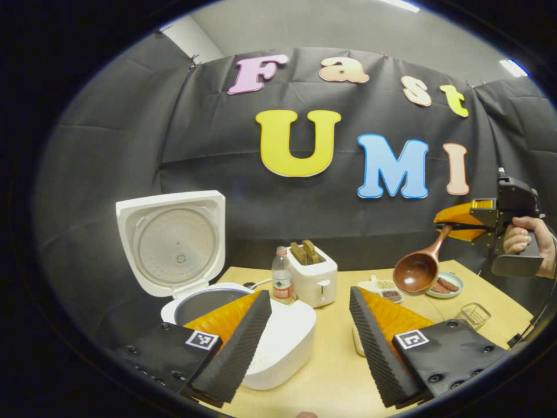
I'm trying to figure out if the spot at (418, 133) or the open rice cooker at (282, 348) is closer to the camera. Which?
The open rice cooker at (282, 348)
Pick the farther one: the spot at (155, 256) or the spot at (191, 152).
The spot at (191, 152)
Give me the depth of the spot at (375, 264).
783 mm
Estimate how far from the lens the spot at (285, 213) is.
795 mm
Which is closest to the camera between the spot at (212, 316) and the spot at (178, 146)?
The spot at (212, 316)
